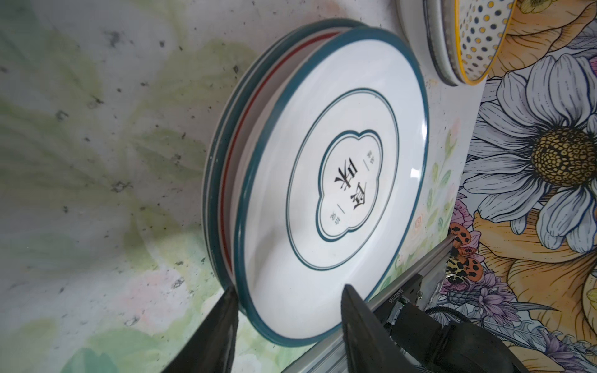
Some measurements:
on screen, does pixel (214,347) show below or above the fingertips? below
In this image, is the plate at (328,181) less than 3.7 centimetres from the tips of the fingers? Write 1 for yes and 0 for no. 0
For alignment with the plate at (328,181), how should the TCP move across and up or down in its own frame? 2.4 centimetres right, then 2.6 centimetres up
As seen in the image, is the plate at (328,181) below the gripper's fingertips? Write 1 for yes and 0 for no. 0
